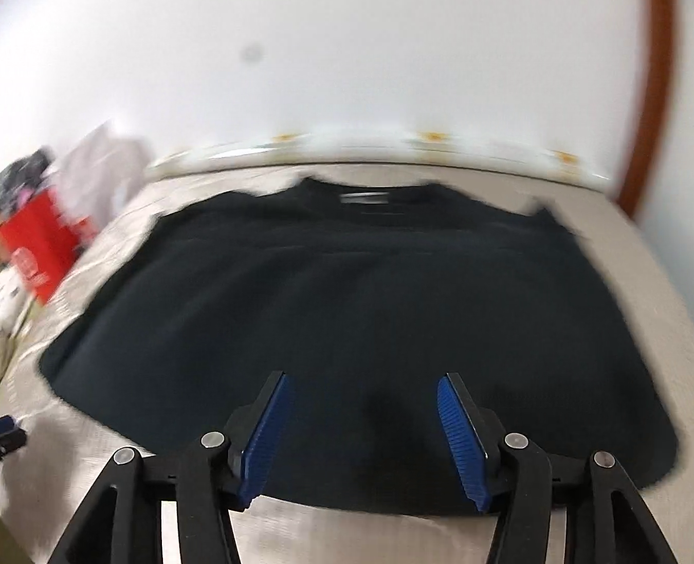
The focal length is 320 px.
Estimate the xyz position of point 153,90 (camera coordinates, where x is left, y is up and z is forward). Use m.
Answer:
(0.367, 0.365, 0.437)

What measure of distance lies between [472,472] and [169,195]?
1.899 ft

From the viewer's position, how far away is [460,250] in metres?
0.325

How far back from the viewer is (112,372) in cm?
22.2

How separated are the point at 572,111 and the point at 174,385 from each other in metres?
0.710

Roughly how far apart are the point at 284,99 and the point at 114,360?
18.68 inches

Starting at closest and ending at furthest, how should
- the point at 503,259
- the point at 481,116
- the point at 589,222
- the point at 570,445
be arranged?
the point at 570,445, the point at 503,259, the point at 589,222, the point at 481,116

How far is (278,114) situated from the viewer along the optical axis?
0.501 meters

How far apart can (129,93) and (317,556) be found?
2.391 ft

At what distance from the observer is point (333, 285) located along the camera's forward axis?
29.1cm

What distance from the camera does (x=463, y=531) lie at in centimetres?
14.5

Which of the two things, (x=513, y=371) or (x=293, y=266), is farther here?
(x=293, y=266)

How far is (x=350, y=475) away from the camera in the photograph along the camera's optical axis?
0.174 metres

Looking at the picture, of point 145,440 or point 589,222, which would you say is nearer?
point 145,440

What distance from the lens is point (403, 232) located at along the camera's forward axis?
1.164 feet

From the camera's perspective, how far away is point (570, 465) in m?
0.059

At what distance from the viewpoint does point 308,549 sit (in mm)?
139

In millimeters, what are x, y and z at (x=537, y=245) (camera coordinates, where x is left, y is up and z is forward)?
(-229, 47, 332)

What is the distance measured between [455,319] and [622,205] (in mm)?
601

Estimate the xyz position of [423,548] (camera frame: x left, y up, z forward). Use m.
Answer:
(-0.045, -0.163, 0.140)

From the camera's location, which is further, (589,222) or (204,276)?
(589,222)

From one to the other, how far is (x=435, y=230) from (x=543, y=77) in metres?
0.386

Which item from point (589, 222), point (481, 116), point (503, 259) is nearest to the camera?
point (503, 259)
